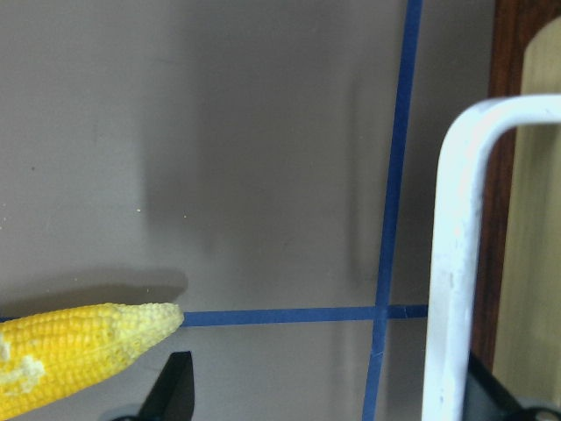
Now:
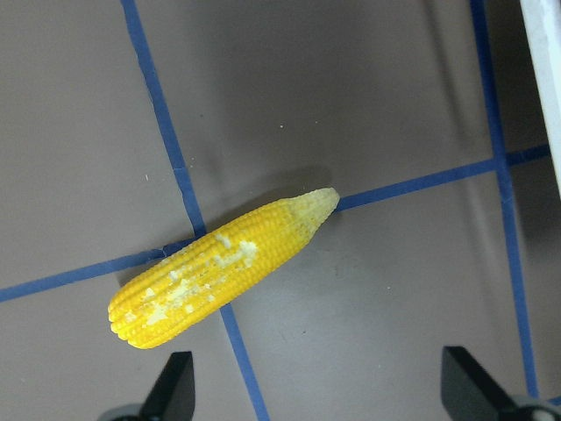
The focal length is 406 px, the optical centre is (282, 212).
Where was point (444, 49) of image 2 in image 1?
[352, 177]
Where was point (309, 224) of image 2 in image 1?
[131, 349]
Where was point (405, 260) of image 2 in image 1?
[251, 398]
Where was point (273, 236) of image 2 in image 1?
[74, 359]
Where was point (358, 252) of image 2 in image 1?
[197, 379]
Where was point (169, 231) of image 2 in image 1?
out of view
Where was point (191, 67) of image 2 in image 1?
[34, 104]
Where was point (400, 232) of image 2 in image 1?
[252, 366]
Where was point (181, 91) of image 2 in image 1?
[12, 130]
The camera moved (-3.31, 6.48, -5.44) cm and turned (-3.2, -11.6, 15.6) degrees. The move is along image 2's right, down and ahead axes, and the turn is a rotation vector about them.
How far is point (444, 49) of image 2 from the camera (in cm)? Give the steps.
In image 1: (352, 177)
Lens distortion: small
With the camera's turn undone = (352, 177) rotated by (3.2, 11.6, -15.6) degrees = (425, 121)
Shift in y = 121 - 49 = 72 px
Pixels from centre = 121 - 212 = -91 px
Depth = (focal length * move down - pixels from centre * move ahead) / shift = (406 * 6.48 - (-91) * (-5.44)) / 72 = (2630.88 - 495.04) / 72 = 2135.84 / 72 = 29.7 cm
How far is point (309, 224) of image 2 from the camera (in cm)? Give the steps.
In image 1: (131, 349)
Lens distortion: small
With the camera's turn undone = (131, 349) rotated by (3.2, 11.6, -15.6) degrees = (256, 342)
Shift in y = 342 - 224 = 118 px
Pixels from centre = 342 - 212 = 130 px
Depth = (focal length * move down - pixels from centre * move ahead) / shift = (406 * 6.48 - 130 * (-5.44)) / 118 = (2630.88 - (-707.2)) / 118 = 3338.08 / 118 = 28.3 cm
